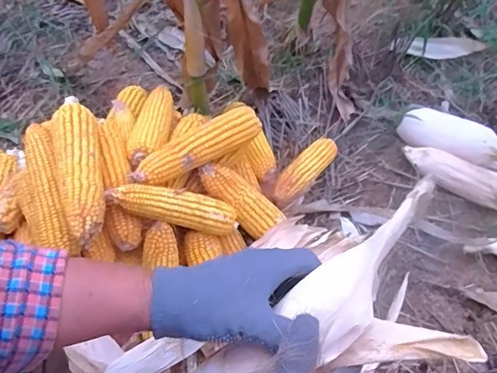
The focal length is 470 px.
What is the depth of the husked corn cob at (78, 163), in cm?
65.8
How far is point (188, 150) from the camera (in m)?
0.714
